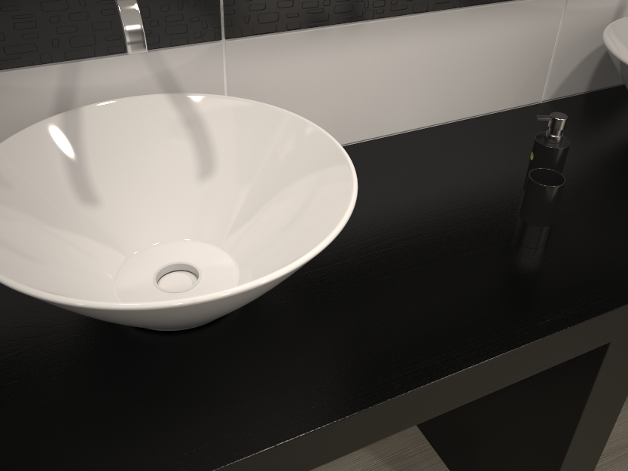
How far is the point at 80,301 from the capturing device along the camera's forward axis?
29.6 inches

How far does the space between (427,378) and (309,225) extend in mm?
279

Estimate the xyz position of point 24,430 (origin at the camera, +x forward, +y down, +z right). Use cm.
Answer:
(87, 25, -37)

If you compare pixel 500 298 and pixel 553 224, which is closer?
pixel 500 298

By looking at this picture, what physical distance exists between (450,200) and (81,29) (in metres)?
0.75

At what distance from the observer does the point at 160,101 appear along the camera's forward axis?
46.5 inches

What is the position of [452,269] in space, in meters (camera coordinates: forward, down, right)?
(1.15, 0.06, 0.24)

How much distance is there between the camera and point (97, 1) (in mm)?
1095

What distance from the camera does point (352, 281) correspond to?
1.12 meters

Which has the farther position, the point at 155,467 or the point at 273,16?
the point at 273,16

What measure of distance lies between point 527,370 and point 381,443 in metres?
0.90

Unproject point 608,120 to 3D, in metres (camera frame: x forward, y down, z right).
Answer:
(1.64, -0.28, 0.73)

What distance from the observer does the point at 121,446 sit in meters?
0.86

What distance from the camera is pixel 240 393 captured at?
93cm

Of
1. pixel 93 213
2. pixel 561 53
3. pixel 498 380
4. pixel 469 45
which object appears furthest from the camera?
pixel 561 53

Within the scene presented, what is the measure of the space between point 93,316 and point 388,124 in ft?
2.94

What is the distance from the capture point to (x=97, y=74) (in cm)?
116

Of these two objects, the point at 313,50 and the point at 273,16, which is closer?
the point at 273,16

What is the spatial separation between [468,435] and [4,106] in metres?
1.28

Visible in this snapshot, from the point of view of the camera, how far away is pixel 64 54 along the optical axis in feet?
3.67

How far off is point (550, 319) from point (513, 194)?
37cm

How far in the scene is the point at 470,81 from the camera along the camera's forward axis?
1.56 metres

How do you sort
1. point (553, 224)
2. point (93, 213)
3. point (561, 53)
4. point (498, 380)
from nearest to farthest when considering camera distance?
point (498, 380) < point (93, 213) < point (553, 224) < point (561, 53)
